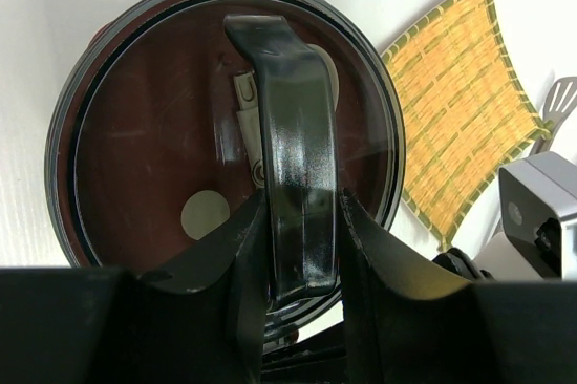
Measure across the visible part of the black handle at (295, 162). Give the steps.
True size ≈ 9.4 cm
Opposite edges: (270, 16), (319, 295)
Size in the image = sqrt((319 - 270)^2 + (295 - 16)^2) = 283 px
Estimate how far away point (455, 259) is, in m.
0.18
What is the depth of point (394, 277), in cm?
7.2
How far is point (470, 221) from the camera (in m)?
0.48
